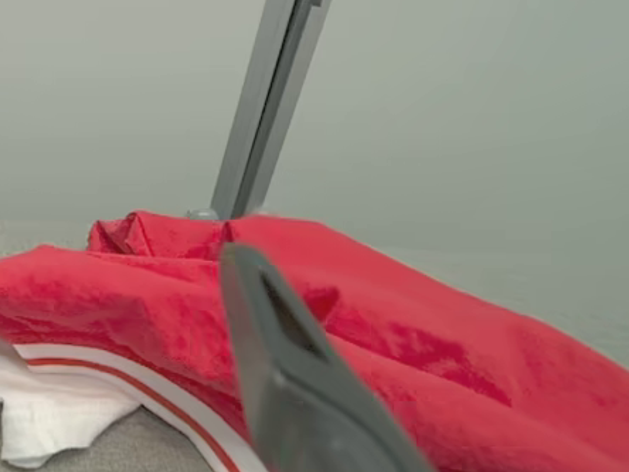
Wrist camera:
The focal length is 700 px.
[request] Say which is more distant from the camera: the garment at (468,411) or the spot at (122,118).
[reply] The spot at (122,118)
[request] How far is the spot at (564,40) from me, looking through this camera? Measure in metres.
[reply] 0.817 m
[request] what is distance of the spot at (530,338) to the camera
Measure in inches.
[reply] 13.2 in
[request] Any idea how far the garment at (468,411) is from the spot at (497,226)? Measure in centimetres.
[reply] 70.7 cm
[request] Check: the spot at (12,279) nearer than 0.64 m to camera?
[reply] Yes
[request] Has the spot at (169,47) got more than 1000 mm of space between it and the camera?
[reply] No
